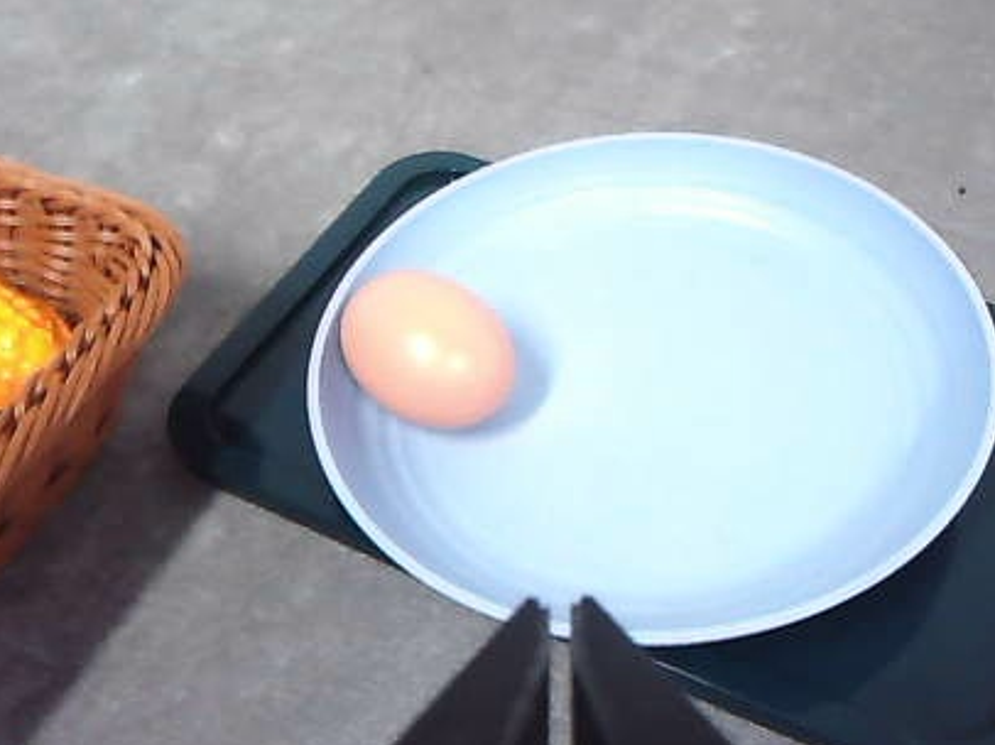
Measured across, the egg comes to 55 mm.
